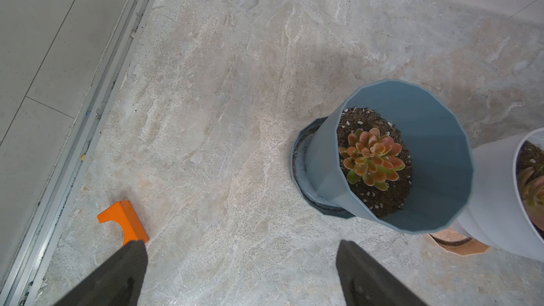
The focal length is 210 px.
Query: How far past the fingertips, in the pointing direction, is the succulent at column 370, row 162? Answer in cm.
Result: 12.8 centimetres.
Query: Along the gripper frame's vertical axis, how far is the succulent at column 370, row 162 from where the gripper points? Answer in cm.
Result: 4.8 centimetres down.
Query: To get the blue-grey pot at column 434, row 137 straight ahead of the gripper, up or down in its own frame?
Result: Down.
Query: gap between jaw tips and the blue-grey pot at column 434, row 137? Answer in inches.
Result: 10.1 inches.
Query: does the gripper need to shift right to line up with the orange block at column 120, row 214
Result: No.
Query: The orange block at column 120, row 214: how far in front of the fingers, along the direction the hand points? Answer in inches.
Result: 4.9 inches.
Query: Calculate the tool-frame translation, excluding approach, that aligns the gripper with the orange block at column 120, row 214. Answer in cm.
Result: 14.8 centimetres left / 11.7 centimetres down.
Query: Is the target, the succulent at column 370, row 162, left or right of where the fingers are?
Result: Right.
